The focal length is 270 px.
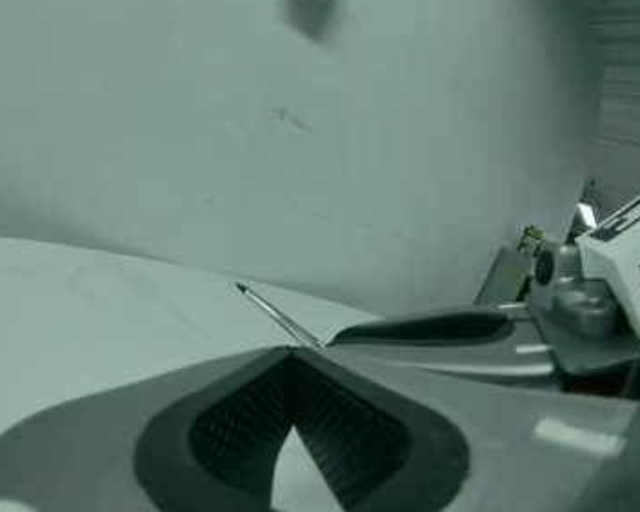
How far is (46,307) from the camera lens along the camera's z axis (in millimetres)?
214

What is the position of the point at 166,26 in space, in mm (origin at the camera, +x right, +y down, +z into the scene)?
(-217, -326, 270)

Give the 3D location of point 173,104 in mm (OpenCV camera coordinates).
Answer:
(-214, -220, 328)

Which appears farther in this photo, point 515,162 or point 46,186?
point 515,162

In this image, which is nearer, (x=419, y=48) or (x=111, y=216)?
(x=111, y=216)

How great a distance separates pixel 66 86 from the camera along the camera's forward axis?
0.242 metres

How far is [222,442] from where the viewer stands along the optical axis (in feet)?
0.223

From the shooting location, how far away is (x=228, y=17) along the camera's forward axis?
30.2 centimetres

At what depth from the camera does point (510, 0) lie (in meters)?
0.539

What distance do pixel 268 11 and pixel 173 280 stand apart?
45.9cm

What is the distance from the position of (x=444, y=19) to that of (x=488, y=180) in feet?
1.579

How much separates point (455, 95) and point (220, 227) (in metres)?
0.624

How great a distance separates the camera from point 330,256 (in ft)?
1.915

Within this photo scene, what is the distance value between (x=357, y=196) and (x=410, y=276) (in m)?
0.313

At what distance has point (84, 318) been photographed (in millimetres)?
238

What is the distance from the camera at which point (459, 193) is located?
71.1cm

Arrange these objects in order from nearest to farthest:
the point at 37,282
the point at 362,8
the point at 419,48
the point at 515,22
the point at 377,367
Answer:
the point at 377,367, the point at 37,282, the point at 362,8, the point at 419,48, the point at 515,22

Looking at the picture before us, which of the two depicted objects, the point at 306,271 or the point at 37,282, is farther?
the point at 306,271

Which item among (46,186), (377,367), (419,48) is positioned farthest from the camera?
(419,48)

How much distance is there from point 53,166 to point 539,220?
1.606 metres

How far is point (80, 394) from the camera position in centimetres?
17.0

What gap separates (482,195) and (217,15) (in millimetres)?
829

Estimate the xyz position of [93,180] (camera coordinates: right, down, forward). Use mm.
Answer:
(-337, -102, 318)
